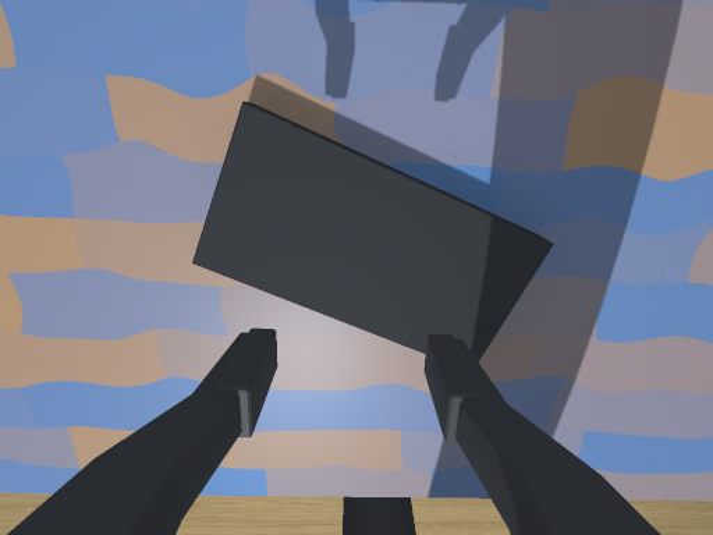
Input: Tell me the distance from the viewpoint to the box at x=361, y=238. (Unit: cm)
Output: 19.4 centimeters
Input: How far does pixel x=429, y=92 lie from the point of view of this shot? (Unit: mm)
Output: 190 millimeters
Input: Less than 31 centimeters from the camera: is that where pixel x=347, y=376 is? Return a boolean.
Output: true
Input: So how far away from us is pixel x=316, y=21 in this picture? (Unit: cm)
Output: 18.0 centimeters
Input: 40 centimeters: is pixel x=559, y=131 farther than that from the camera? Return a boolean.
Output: false
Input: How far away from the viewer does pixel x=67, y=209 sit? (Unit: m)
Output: 0.209 meters
